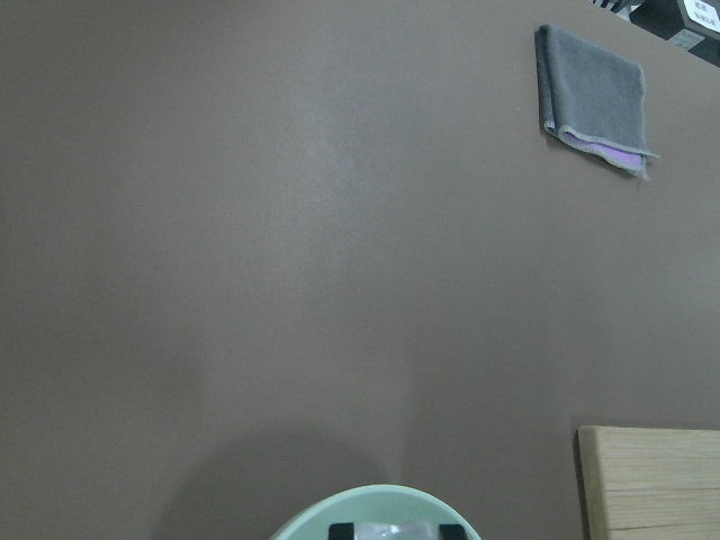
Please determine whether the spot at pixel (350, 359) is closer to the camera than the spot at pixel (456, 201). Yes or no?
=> yes
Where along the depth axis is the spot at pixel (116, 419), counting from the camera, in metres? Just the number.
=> 0.247
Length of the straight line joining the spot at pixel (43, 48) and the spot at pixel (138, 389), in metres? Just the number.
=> 0.193
